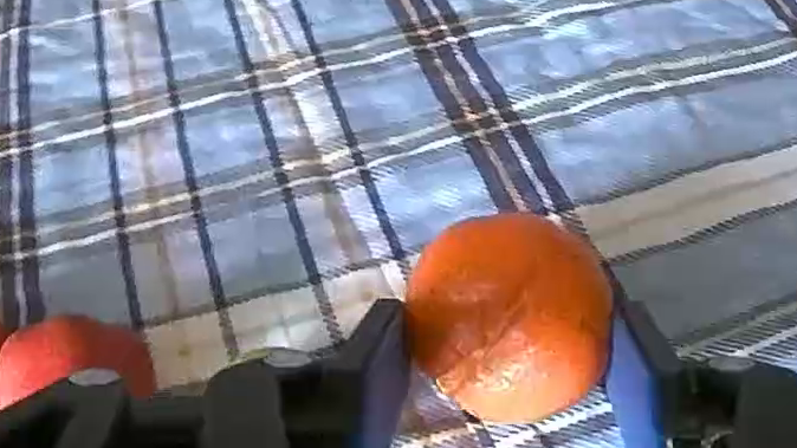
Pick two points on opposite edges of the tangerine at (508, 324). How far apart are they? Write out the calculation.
Real size: about 3.5 cm
Edges: (508, 213), (508, 421)
Size in pixels = 421 - 213 = 208 px
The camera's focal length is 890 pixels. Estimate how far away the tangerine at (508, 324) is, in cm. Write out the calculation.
Depth = focal length * real size / size in pixels = 890 * 3.5 / 208 = 15.0 cm
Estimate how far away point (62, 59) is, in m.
0.237
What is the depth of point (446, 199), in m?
0.205
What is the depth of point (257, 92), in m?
0.229
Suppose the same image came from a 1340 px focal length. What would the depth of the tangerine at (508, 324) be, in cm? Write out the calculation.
Depth = focal length * real size / size in pixels = 1340 * 3.5 / 208 = 22.5 cm
